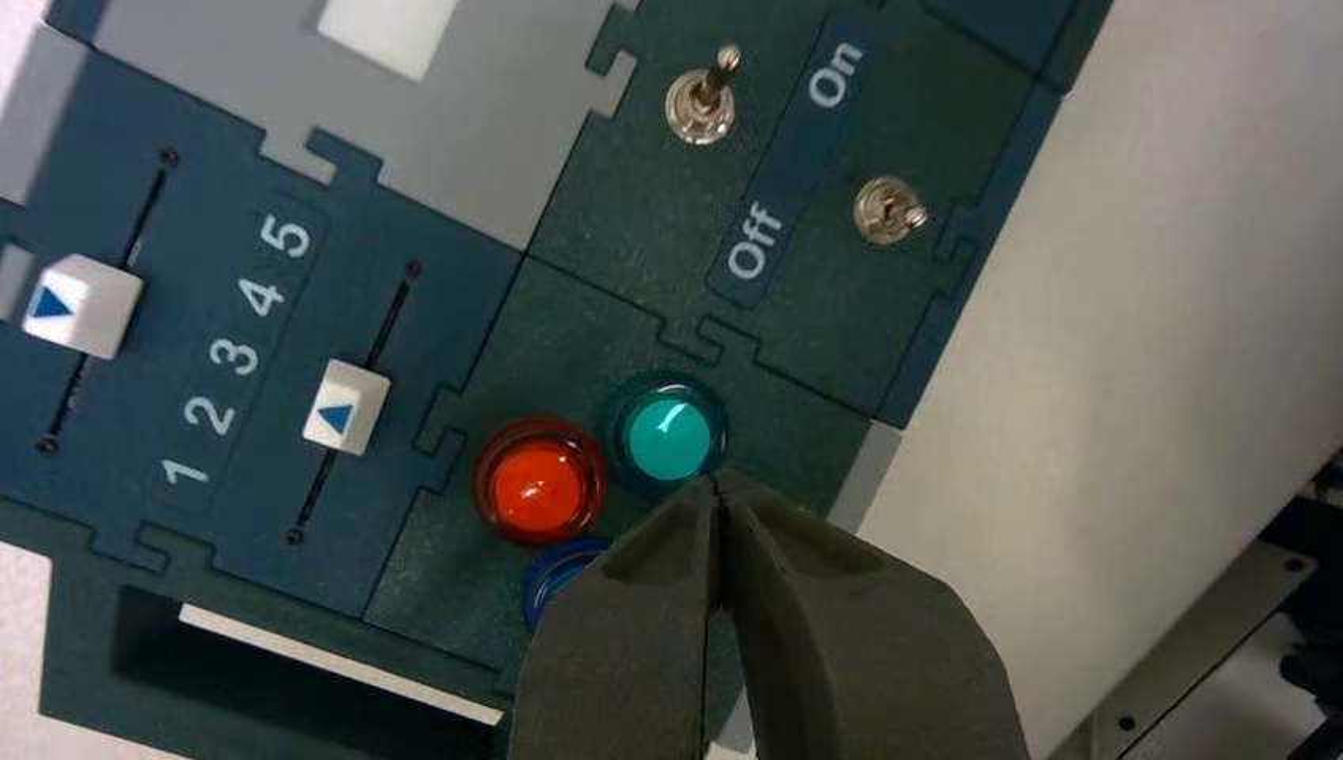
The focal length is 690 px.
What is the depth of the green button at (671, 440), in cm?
17.2
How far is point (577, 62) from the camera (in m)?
0.16
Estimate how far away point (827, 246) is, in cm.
17.7
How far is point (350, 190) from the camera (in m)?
0.16
